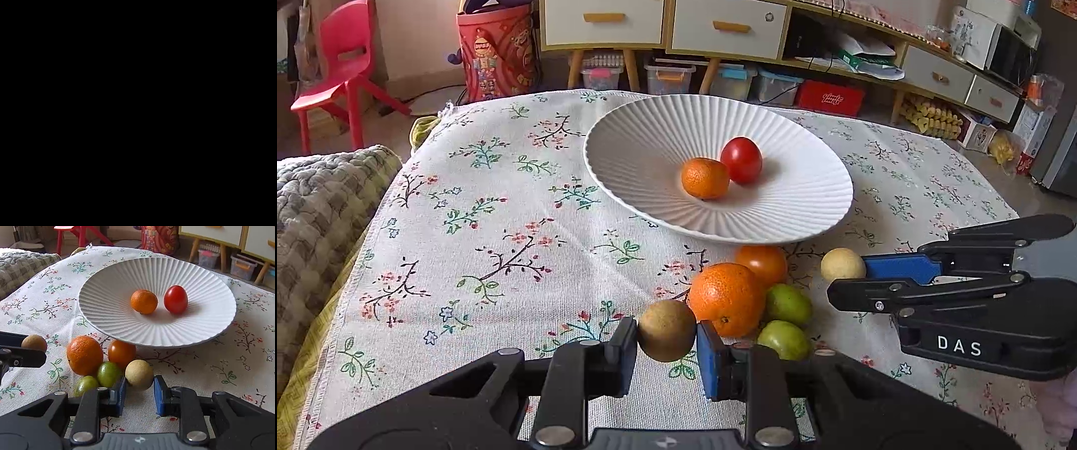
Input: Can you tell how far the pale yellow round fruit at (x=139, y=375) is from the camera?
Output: 5.2 in
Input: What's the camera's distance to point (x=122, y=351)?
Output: 7.6 in
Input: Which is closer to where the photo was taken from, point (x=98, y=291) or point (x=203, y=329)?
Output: point (x=203, y=329)
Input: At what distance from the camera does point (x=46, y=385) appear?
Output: 7.5 in
